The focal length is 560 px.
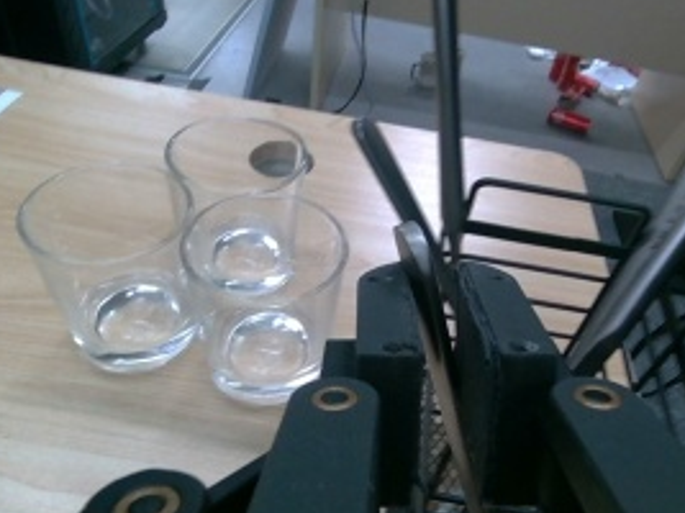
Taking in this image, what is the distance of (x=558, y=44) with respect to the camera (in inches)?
60.36

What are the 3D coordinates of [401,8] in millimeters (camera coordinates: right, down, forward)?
(164, -673, 1530)

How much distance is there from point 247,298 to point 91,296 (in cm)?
7.4

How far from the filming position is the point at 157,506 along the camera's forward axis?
0.189ft

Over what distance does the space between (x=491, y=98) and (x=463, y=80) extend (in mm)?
147

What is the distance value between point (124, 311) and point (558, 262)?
0.277 metres

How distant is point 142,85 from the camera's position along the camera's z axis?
51.1 centimetres

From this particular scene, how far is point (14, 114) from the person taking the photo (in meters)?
0.462

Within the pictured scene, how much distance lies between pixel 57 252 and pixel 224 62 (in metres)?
1.883

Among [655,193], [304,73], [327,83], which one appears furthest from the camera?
[304,73]

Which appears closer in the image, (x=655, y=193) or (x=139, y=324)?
(x=139, y=324)

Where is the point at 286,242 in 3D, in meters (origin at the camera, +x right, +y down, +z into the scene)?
(-0.028, -0.007, 0.289)

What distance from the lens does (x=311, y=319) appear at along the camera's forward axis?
0.812 feet

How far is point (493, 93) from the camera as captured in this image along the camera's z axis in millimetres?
2050

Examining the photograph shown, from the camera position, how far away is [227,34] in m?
2.173

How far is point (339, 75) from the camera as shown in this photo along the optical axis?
6.583ft

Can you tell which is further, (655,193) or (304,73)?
(304,73)

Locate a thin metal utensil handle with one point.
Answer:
(416, 268)
